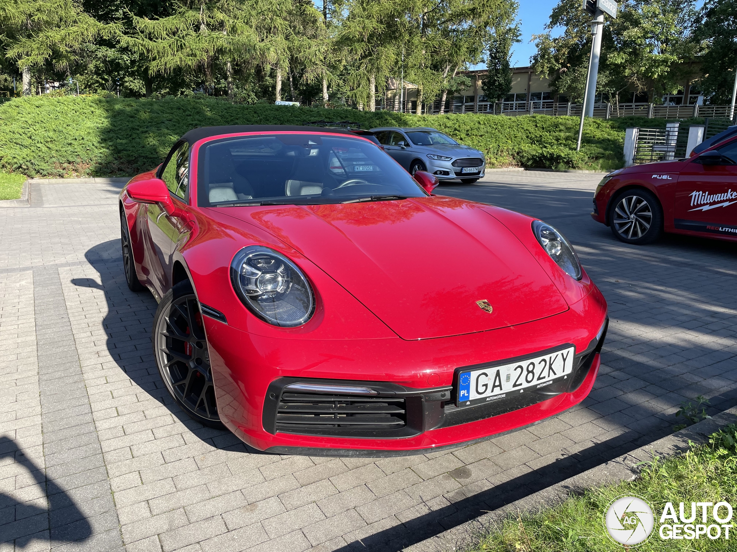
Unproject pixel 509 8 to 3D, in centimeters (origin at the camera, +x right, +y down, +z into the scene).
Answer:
(840, -1598, 3281)

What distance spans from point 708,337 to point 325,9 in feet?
154

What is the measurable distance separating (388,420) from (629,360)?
228cm

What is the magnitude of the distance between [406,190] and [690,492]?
7.43 ft

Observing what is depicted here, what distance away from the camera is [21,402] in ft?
10.3

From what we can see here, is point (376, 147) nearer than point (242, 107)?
Yes

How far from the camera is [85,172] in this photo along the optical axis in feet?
51.9

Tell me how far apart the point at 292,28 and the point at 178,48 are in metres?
14.7

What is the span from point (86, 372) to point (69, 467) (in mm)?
1127

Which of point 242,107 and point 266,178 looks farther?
point 242,107

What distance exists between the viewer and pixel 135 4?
90.3 feet

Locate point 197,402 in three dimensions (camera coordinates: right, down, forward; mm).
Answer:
(-833, 618, 2672)

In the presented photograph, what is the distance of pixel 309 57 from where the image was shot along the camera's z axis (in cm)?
3347

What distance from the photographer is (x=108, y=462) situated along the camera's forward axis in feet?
8.34

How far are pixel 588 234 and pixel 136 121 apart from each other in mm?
13460

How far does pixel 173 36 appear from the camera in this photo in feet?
85.2

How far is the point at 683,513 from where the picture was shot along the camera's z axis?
2002 millimetres

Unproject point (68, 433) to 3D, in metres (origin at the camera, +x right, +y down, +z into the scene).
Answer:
(-1.52, 0.80, 2.79)

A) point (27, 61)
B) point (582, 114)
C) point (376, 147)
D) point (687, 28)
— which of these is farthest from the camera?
point (687, 28)

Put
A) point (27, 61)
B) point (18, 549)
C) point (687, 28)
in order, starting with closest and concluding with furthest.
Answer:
point (18, 549) < point (27, 61) < point (687, 28)

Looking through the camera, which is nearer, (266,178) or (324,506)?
(324,506)

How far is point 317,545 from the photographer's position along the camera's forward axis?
2.01 metres

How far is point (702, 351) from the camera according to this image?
3.81 metres
